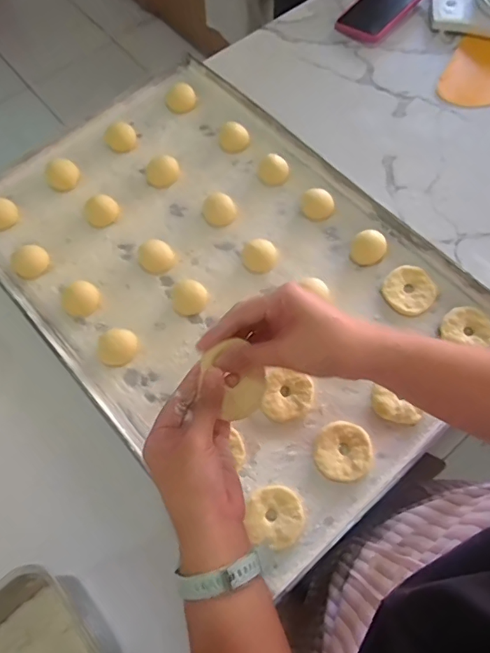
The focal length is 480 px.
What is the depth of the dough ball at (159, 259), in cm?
58.5
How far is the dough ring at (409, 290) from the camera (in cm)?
55.8
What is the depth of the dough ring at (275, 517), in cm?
46.4
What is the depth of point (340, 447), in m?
0.478
